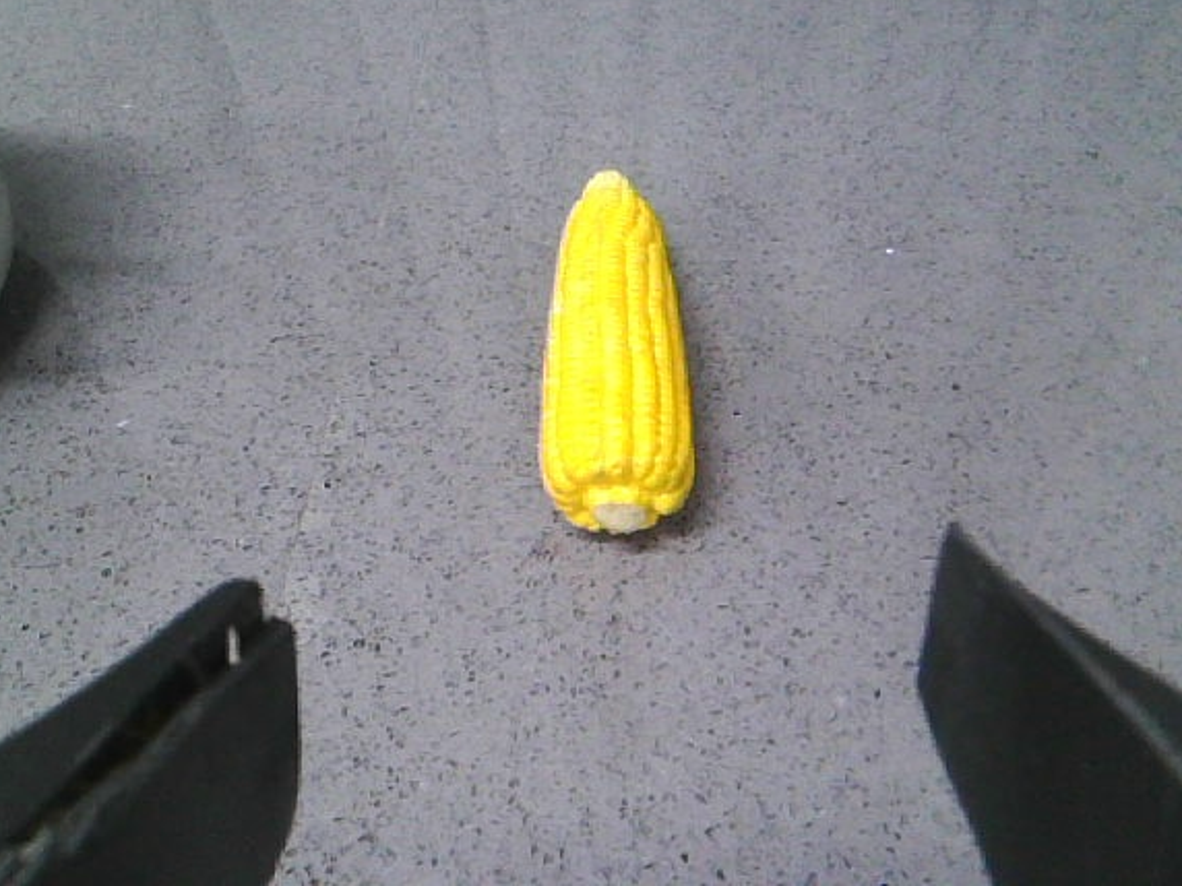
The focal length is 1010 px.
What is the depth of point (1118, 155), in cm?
48.7
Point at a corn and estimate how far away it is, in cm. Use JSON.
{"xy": [618, 443], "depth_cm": 31.8}
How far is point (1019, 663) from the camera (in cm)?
9.2
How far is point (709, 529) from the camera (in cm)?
34.7
